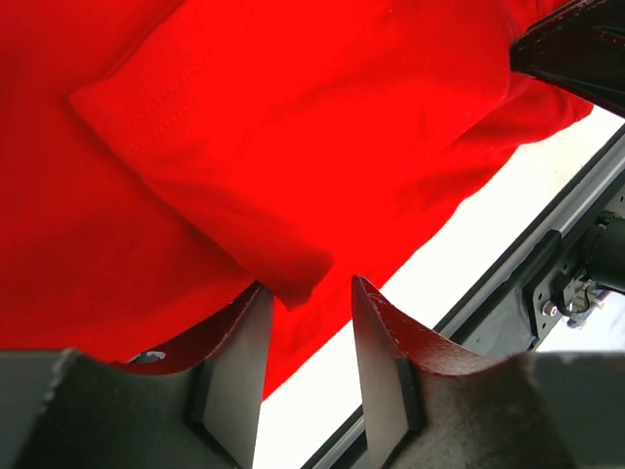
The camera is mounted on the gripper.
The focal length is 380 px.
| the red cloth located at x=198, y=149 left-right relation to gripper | Left |
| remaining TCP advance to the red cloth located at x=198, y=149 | 2 centimetres |
